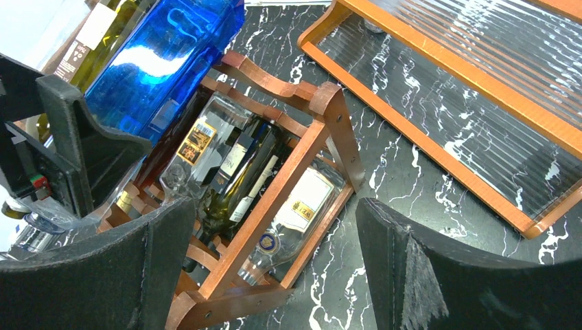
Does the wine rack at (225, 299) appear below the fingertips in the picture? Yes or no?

yes

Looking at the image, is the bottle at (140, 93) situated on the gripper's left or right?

left

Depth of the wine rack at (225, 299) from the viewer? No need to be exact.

26 cm

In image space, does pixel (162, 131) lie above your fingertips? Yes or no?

yes

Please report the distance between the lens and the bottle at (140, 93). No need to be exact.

27 cm

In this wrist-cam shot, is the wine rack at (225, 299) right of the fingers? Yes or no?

no

